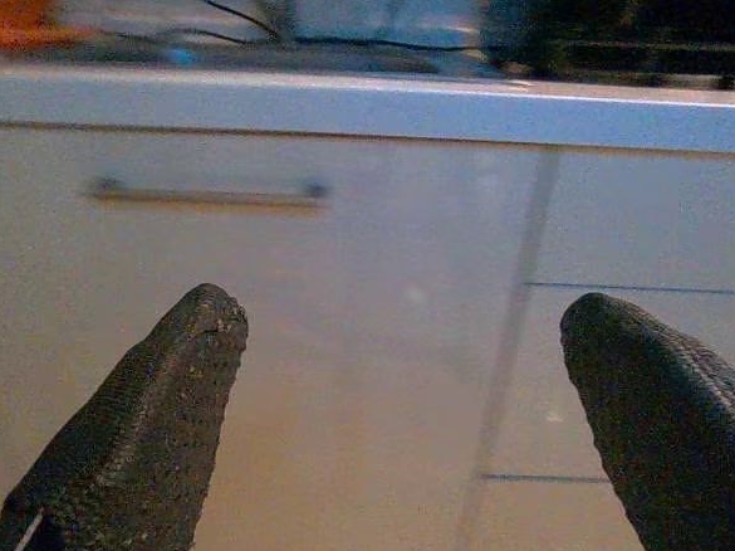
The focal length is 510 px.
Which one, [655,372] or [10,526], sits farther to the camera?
[655,372]

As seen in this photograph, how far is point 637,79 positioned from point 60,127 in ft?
1.81

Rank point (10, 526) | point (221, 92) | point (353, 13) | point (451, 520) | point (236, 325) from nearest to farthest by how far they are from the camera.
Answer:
point (10, 526) < point (236, 325) < point (221, 92) < point (451, 520) < point (353, 13)

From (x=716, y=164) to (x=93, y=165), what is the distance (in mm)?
537

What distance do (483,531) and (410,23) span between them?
795 millimetres

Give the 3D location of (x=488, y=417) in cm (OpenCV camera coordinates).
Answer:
(13.7, 16.0, 57.0)

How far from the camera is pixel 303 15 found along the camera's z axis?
85.5 centimetres

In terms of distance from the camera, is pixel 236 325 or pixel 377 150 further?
pixel 377 150

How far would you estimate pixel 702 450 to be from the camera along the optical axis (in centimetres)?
6.2

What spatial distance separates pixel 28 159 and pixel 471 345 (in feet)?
1.47

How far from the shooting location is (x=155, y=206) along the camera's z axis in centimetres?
45.1

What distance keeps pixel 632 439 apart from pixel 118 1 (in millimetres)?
1026

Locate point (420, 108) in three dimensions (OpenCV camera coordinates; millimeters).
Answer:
(42, -133, 407)

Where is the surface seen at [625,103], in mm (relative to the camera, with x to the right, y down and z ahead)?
(207, -138, 409)

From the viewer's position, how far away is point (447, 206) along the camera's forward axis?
45.5 cm

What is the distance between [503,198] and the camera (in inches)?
17.76

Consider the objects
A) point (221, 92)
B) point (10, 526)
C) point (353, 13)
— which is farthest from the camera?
point (353, 13)

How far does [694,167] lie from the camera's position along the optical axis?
1.432 ft

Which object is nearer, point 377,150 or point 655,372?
point 655,372

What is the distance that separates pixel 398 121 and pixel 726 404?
375mm

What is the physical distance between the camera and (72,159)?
0.43 metres

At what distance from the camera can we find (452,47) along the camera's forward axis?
866 millimetres

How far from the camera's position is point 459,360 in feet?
1.75
